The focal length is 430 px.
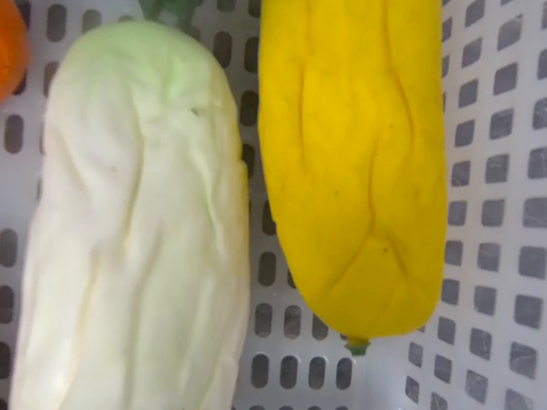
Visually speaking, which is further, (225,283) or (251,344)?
(251,344)

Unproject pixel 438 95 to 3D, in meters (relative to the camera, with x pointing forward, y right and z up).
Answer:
(0.100, 0.039, 0.024)

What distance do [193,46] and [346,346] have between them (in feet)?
0.304

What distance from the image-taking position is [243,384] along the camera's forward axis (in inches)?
5.80

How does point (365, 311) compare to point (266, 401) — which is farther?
point (266, 401)

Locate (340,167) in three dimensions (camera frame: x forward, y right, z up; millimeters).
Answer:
(100, 16, 8)

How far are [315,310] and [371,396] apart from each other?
2.39 inches

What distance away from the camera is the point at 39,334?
0.106 metres

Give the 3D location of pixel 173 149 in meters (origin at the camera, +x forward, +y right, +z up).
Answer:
(0.110, -0.022, 0.012)

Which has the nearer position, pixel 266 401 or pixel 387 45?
pixel 387 45

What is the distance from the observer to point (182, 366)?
0.104m

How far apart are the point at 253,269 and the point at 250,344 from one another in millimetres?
24

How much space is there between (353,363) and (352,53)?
0.097m

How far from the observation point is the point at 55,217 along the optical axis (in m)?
0.108

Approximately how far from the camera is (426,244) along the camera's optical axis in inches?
3.78

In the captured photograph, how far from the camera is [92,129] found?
10.8cm

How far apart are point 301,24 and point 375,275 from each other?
0.058m

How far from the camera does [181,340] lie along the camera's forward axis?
0.344 ft

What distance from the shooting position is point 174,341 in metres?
0.104

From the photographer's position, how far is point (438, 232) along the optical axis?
97mm
